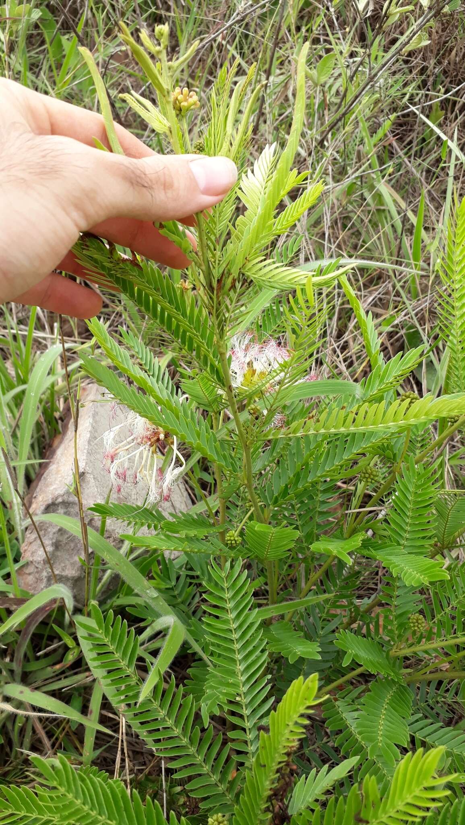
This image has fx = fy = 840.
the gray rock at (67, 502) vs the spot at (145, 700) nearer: The spot at (145, 700)
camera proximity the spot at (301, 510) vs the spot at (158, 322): The spot at (158, 322)
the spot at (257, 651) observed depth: 287 millimeters
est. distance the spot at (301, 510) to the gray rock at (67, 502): 168 millimeters
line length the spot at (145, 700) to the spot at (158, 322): 132 millimeters
